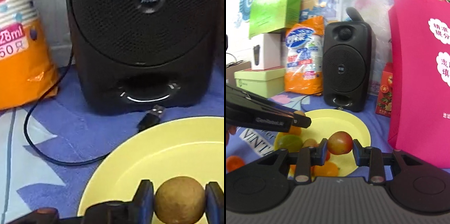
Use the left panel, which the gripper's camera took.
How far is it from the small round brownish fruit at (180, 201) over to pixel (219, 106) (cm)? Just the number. 17.9
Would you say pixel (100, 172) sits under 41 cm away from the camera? yes
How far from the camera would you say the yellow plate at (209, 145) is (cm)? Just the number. 24.3
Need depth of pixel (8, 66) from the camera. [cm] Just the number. 27.8
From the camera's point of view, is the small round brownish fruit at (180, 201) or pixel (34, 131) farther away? pixel (34, 131)
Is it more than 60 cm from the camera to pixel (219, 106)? no
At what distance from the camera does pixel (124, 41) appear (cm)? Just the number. 24.6
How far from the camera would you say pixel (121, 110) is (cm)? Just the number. 28.9
